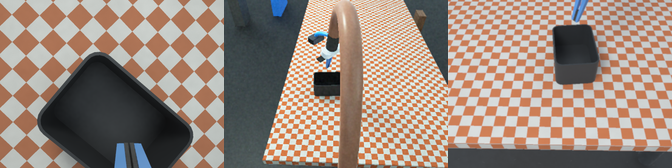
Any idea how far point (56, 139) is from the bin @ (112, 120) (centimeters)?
About 8.2 cm
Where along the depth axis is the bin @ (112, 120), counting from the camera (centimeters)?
About 23.7 cm
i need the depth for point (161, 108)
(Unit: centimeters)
About 20.2 cm
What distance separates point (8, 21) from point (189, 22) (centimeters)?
About 21.6 cm
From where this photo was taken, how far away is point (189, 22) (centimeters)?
About 24.7 cm
